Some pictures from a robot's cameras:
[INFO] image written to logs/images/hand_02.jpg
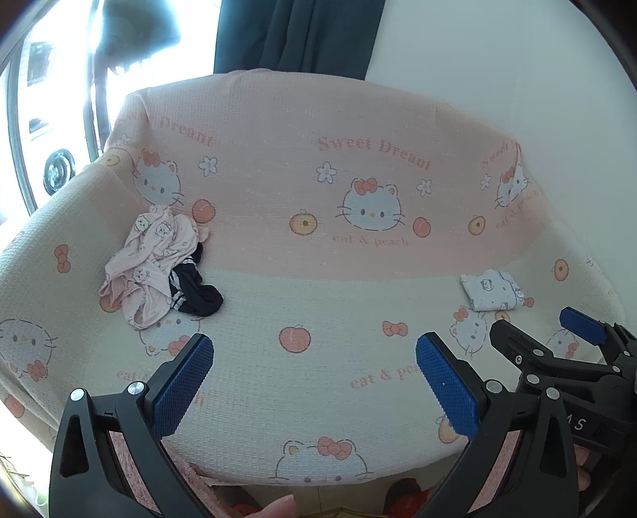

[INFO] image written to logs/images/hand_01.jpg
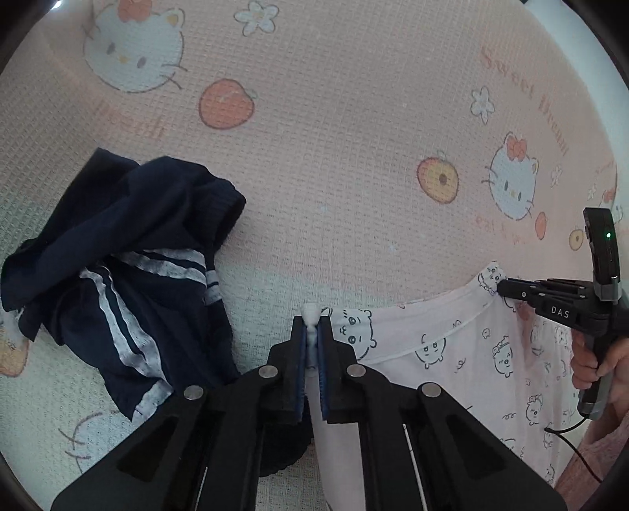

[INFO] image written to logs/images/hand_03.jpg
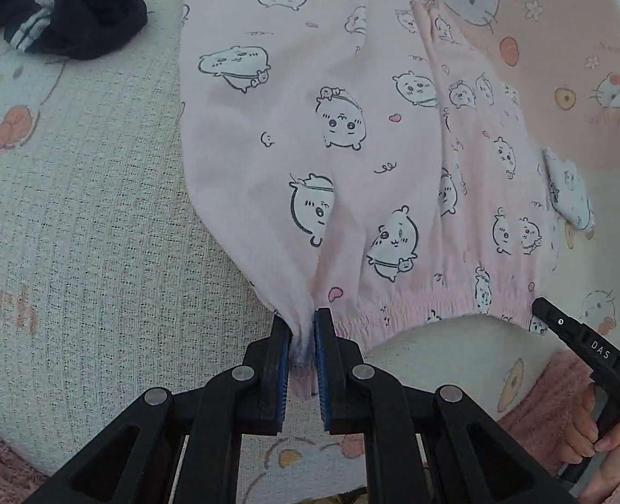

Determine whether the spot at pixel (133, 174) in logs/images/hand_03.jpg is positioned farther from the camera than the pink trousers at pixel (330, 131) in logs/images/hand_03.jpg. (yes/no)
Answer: No.
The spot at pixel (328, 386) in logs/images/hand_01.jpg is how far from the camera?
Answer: 7.4 cm.
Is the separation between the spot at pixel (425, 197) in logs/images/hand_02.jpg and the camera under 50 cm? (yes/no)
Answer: No.
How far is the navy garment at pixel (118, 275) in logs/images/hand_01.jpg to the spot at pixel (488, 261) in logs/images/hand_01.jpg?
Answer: 36.8 cm.
